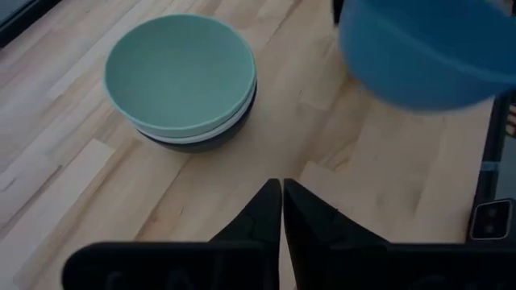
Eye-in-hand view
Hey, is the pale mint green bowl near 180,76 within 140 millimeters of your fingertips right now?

no

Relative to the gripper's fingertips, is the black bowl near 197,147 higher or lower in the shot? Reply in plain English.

The black bowl near 197,147 is higher in the shot.

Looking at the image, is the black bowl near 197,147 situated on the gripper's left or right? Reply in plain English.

Hmm, left.

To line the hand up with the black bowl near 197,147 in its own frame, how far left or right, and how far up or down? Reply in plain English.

It's 77 millimeters left and 40 millimeters down.

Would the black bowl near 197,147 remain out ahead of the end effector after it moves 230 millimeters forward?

no

